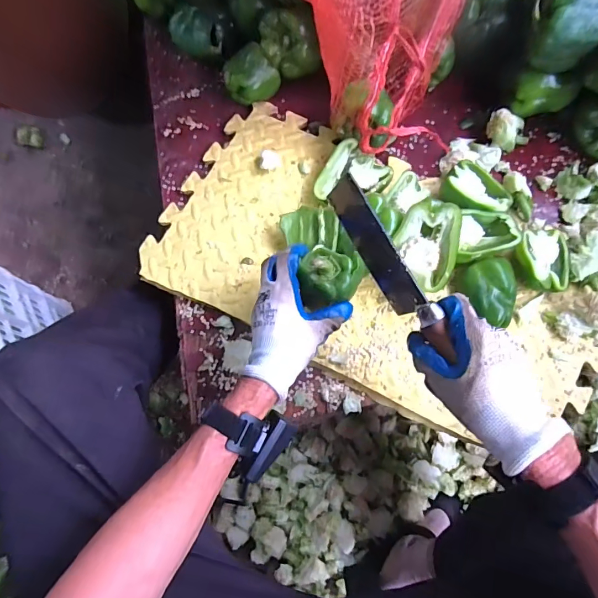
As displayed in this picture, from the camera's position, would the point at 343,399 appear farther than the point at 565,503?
Yes

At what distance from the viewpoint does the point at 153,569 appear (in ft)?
1.00

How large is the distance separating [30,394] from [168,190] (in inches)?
13.39

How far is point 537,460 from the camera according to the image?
263 mm

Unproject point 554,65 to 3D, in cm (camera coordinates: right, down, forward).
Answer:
(32.3, -29.2, 51.6)

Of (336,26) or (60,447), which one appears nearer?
(60,447)

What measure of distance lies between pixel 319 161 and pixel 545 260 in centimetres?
32.8

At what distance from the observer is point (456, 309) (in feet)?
1.06

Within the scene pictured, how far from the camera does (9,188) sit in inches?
39.85

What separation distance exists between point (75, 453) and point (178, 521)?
123 mm

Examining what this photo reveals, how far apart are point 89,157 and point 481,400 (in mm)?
996

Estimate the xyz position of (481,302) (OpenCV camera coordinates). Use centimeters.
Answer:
(21.9, 0.4, 47.3)

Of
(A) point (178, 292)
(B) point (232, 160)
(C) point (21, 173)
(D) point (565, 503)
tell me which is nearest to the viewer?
(D) point (565, 503)

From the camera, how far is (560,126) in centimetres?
57.5

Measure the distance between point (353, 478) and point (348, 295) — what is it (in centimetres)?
36.9

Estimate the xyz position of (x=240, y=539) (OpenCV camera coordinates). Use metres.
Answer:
(-0.097, 0.408, 0.669)

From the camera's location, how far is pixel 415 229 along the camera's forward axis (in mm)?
473

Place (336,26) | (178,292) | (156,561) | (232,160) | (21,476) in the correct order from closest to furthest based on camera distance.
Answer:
(156,561), (21,476), (336,26), (178,292), (232,160)

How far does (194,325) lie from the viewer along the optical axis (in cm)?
53.7

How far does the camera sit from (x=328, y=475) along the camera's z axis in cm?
66.8

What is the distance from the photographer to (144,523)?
307 millimetres

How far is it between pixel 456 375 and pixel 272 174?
40.0cm

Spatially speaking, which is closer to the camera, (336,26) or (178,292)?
(336,26)
